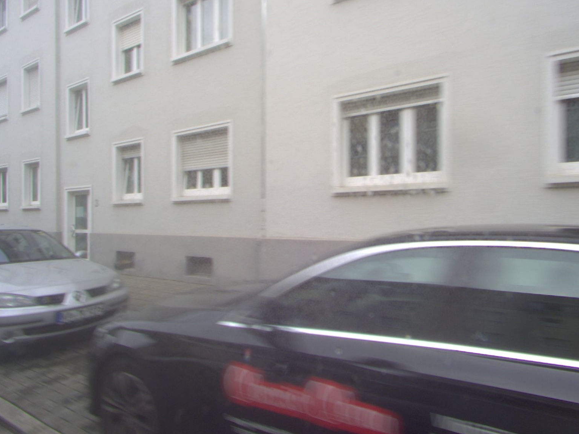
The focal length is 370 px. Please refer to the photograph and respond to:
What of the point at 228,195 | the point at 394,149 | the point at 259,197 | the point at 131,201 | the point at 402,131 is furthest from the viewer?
the point at 394,149

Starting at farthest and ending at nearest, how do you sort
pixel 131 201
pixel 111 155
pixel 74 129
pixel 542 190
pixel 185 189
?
pixel 74 129, pixel 111 155, pixel 131 201, pixel 185 189, pixel 542 190

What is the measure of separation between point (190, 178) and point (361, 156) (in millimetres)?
19865

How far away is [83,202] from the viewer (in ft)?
39.4

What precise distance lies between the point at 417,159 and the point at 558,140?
5.80ft

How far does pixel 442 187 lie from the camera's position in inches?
203

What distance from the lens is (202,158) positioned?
8.46 m

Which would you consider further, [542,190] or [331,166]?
[331,166]

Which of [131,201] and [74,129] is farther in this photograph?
[74,129]

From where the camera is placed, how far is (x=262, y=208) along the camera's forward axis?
725cm

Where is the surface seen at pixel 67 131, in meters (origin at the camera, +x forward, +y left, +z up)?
(11.65, 6.78, 2.51)

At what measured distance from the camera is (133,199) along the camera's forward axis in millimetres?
9552

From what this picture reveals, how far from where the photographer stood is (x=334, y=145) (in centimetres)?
616

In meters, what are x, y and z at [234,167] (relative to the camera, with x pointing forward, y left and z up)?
(7.66, 1.12, 0.97)

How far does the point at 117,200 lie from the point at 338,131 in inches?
256

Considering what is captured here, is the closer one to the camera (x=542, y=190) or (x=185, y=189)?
(x=542, y=190)

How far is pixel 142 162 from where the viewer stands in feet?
32.4

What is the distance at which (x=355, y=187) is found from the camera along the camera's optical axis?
613cm

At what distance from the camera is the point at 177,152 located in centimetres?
873

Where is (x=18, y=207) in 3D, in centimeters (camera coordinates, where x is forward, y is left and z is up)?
(1325, 940, 30)

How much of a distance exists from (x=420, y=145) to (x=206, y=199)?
4.54 metres

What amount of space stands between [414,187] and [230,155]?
3.95 metres

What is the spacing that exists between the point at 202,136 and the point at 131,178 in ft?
10.3
